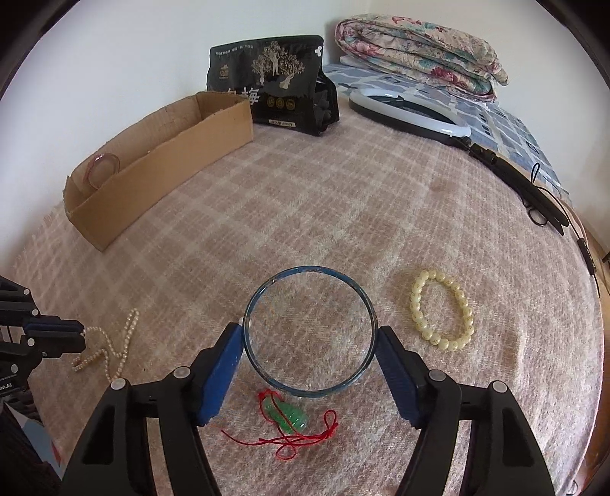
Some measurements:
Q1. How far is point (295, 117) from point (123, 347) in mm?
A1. ~335mm

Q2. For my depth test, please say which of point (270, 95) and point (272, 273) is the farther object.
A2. Point (270, 95)

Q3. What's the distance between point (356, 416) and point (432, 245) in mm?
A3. ~151mm

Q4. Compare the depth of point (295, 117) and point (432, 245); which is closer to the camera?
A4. Point (432, 245)

